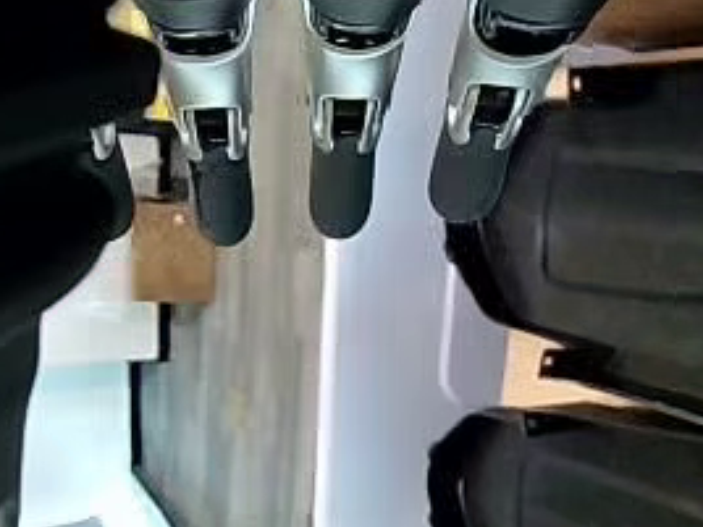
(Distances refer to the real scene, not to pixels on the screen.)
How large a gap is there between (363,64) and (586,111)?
26.2 centimetres

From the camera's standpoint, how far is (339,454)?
516mm

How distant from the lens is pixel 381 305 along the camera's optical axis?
0.510 m

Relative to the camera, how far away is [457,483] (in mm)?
494

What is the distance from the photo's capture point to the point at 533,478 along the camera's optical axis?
0.434 metres

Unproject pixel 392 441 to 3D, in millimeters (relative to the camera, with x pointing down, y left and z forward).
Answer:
(114, -26, 523)

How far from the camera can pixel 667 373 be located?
350 millimetres

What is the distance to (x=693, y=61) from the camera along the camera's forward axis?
0.336 m

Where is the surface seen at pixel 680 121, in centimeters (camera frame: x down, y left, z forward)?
(-5.4, -12.8, 34.0)

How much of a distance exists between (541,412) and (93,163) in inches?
14.84

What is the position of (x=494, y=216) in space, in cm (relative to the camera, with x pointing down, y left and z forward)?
(-2.4, -7.4, 44.2)

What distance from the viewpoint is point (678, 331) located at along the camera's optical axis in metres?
0.345

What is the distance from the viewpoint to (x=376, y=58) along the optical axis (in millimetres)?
142

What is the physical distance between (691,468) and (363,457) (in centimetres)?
22.4

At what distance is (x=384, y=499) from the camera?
52.5 cm
